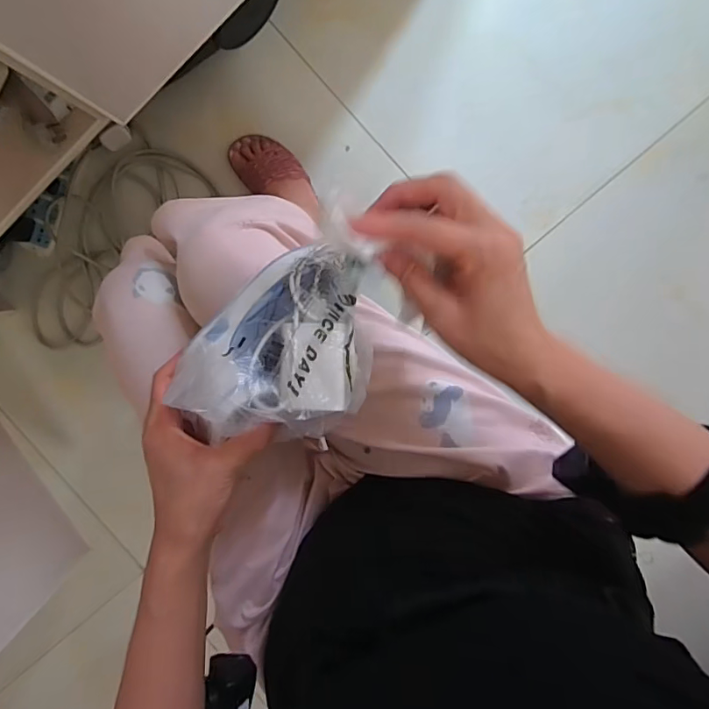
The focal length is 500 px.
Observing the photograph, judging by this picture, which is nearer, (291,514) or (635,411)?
(635,411)

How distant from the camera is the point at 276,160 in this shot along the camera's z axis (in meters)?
0.74

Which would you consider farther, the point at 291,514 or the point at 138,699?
the point at 291,514

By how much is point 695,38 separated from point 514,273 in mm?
697

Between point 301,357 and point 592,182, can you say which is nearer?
point 301,357

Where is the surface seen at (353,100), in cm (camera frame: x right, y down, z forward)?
(-0.4, -40.2, 76.7)

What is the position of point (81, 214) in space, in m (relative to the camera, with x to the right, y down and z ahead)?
(-0.456, -0.235, 0.771)

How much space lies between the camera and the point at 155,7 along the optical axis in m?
0.47

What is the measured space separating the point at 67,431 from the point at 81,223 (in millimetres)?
380

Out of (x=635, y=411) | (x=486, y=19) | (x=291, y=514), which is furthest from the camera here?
(x=486, y=19)

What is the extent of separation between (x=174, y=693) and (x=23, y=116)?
0.62 meters

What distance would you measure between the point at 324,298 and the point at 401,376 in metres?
0.11

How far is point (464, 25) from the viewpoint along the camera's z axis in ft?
2.40

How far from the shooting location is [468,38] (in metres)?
0.73

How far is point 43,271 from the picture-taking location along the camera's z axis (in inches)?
30.38

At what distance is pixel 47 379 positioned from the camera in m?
0.84

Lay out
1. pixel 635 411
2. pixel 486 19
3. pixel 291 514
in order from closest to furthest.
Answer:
pixel 635 411 → pixel 291 514 → pixel 486 19

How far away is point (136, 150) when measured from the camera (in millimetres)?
762

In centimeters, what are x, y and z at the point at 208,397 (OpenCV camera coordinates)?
(-8.9, 2.5, 29.5)

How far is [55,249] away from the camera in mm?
761

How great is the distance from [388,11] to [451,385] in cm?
69.5

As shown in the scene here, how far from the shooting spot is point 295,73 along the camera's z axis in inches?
29.51

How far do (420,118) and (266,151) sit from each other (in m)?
0.24
